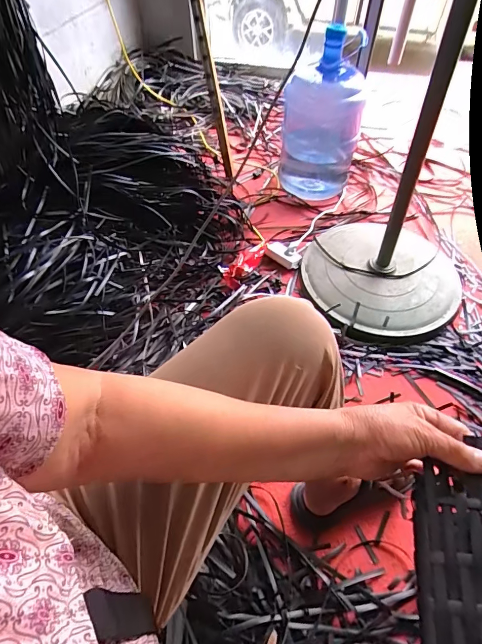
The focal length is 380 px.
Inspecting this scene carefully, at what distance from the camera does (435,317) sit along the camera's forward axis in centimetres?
100.1

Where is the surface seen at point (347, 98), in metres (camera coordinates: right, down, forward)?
(0.321, -0.677, 1.152)

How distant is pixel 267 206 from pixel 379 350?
2.164ft

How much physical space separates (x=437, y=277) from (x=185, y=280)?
710 millimetres

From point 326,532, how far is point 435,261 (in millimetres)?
804

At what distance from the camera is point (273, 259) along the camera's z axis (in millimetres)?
1154

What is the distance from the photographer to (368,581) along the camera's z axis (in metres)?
0.68

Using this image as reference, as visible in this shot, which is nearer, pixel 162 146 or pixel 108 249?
pixel 108 249

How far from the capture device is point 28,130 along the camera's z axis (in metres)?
1.17

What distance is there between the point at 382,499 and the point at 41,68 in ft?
4.90

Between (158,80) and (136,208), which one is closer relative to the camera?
(136,208)

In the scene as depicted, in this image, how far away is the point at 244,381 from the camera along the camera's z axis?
0.39m

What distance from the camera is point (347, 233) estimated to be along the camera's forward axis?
1.20 meters

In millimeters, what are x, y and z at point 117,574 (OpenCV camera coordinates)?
(-104, 213, 321)

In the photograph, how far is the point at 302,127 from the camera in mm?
1339

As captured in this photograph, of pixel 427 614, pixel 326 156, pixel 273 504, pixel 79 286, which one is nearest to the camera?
pixel 427 614

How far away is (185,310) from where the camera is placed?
0.98 meters

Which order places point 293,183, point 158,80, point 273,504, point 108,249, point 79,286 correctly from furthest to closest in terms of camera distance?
point 158,80 > point 293,183 > point 108,249 > point 79,286 > point 273,504

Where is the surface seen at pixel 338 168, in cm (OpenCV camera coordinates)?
(35.8, -56.2, 139.2)

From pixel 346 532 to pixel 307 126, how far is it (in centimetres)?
124.6

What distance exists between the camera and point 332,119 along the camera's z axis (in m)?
1.27

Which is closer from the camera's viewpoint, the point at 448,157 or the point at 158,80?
the point at 448,157

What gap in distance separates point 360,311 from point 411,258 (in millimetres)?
254
